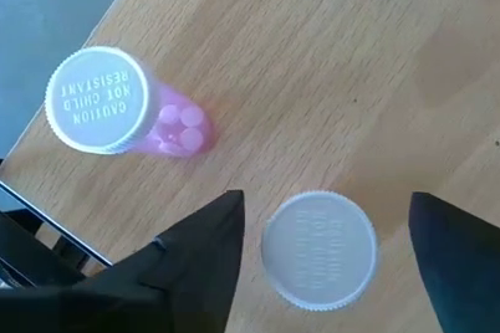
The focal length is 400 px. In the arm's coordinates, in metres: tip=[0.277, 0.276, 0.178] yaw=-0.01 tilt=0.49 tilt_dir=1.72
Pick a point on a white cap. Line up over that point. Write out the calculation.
White cap: at (319, 236)
Where the gripper would land: (335, 211)
Offset right in the picture: about -0.004 m
Offset up in the picture: about -0.005 m
Picture right, in the arm's axes = (cos(yaw), sin(yaw)) = (cos(-0.01), sin(-0.01)) = (1.000, -0.010)
Picture up, in the arm's axes = (-sin(yaw), cos(yaw)) = (0.010, 1.000)
Move = offset right * picture right + offset up * picture up = -0.004 * (1.000, -0.010) + (-0.005) * (0.010, 1.000) = (-0.004, -0.005) m
Goal = tip + move = (0.277, 0.276) + (-0.004, -0.005) = (0.273, 0.271) m
Length of the move = sqrt((-0.004)^2 + (-0.005)^2) = 0.006 m
Lined up before moving (within 0.02 m)? 0.006 < 0.02, so yes
